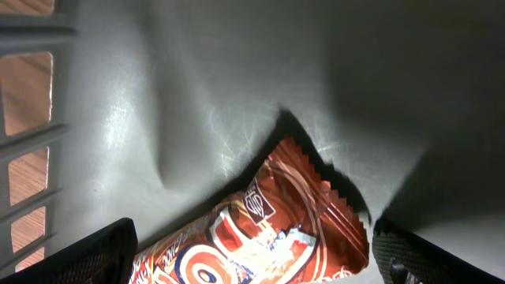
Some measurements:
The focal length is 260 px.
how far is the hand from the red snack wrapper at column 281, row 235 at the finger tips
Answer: Around 2.2 centimeters
